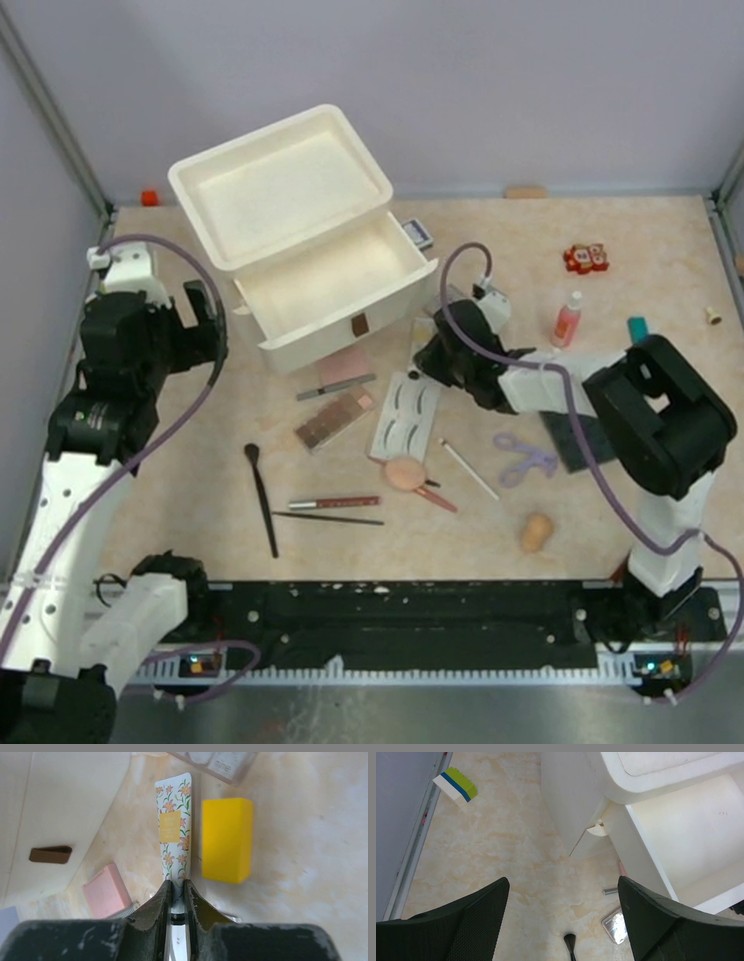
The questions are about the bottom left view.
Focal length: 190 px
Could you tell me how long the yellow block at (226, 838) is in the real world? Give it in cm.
Probably 4.9 centimeters.

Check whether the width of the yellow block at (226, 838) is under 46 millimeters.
Yes

